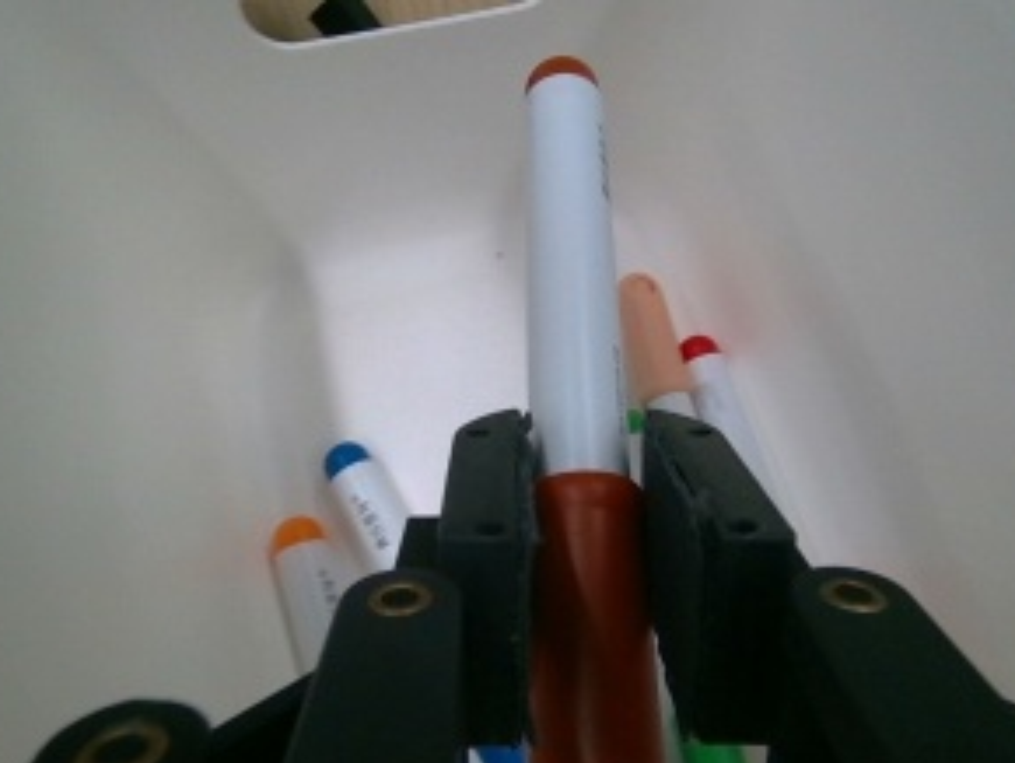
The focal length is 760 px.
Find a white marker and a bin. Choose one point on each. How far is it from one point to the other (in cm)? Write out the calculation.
White marker: pixel (369, 498), depth ≈ 21.9 cm
Bin: pixel (204, 260), depth ≈ 22.2 cm
Difference across the image ≈ 8.5 cm
Depth difference = 22.2 − 21.9 = 0.3 cm
Total distance = √(difference across the image² + depth difference²) = √(8.5² + 0.3²) = 8.5 cm
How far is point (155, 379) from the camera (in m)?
0.18
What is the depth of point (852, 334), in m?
0.20
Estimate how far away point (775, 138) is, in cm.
20.4
